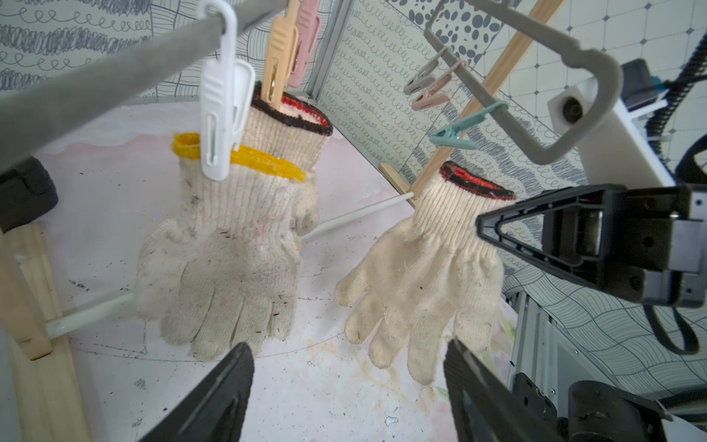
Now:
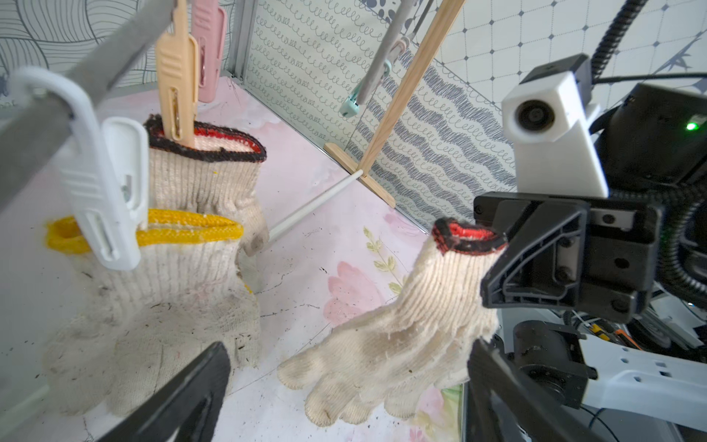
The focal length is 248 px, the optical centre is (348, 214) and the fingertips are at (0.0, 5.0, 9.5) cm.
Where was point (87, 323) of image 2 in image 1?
[177, 227]
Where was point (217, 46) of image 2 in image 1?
[309, 43]
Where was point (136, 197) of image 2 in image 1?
[237, 123]
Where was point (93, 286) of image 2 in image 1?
[189, 194]
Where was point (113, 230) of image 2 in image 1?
[219, 136]
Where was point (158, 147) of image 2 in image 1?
[254, 105]
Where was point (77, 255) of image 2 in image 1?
[188, 160]
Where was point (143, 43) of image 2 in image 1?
[268, 10]
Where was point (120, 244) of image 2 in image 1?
[220, 151]
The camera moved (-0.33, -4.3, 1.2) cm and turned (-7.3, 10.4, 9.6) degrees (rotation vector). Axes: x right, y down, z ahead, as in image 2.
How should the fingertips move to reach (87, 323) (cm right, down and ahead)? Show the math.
Match in image 1: (177, 227)
Lens distortion: small
Corrected for the turn = (177, 227) rotated by (7.3, -10.4, -9.6) degrees = (105, 232)
Disparity in y = 232 - 323 = -91 px
Pixels from centre = 232 - 214 = 18 px
Depth = (focal length × move down - pixels from centre × move ahead) / disparity = (248 × (-4.3) - 18 × 1.2) / (-91) = (-1066.4 - 21.6) / (-91) = -1088 / (-91) = 12.0 cm
Right of the camera ≈ -12.6 cm
Down from the camera ≈ 4.9 cm
From the fingertips = (right, down, depth) - fingertips = (-12.6, 4.9, 12.0) - (0.0, 5.0, 9.5) = (-12.6, -0.1, 2.5) cm
Is that point where the fingertips would close? no
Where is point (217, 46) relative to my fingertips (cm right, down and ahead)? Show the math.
Match in image 1: (309, 43)
Lens distortion: small, but non-square pixels can throw off triangulation
Depth by eye ≈ 16.2 cm
Right of the camera ≈ -8.6 cm
Down from the camera ≈ -10.3 cm
From the fingertips = (right, down, depth) - fingertips = (-8.6, -10.3, 16.2) - (0.0, 5.0, 9.5) = (-8.6, -15.3, 6.7) cm
Is that point where the fingertips would close? no
